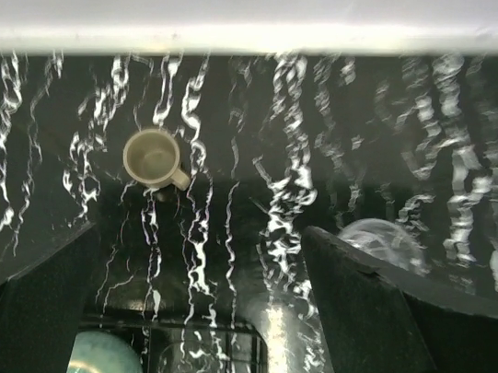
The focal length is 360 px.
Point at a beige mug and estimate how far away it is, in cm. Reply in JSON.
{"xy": [151, 151], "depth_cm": 46.3}
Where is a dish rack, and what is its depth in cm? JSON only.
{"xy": [200, 364], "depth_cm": 41.5}
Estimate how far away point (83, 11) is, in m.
0.482
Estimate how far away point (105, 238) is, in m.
0.455
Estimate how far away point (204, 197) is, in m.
0.460
